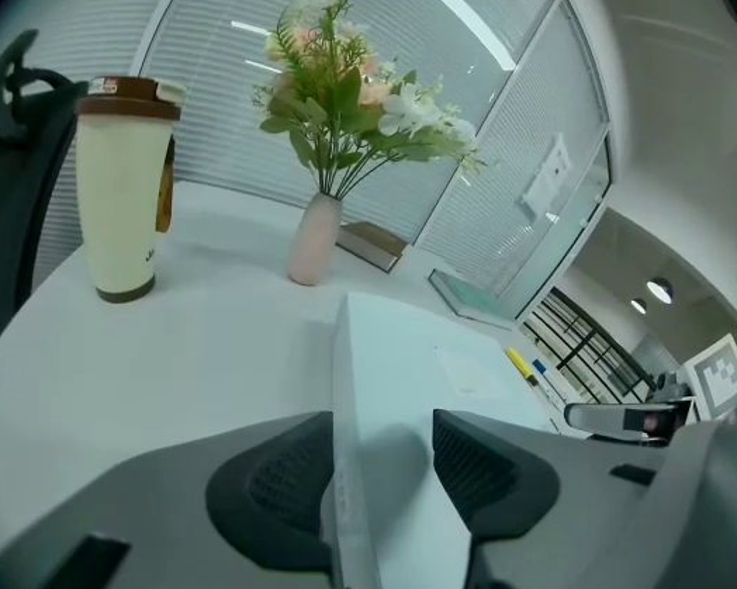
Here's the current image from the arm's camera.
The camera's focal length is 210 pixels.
Could you estimate how far point (251, 286) is from the camera, in cm? Just the number. -> 25.9
how far away is point (518, 302) from the camera in this shot
[cm] Just the number. -> 208.2
Quick one: depth of point (550, 190), in cm? Just the number. -> 106.7
Tell me how far into the scene point (409, 496) sits, measured from the camera. [cm] Just the number. -> 7.7
Give me the range from the camera to point (290, 173). [cm] Just the number. -> 61.3
Depth reading at point (414, 184), in cm? Just the number. -> 77.8
In this picture, how far from the camera is point (545, 406), in cm? Just the number. -> 29.8
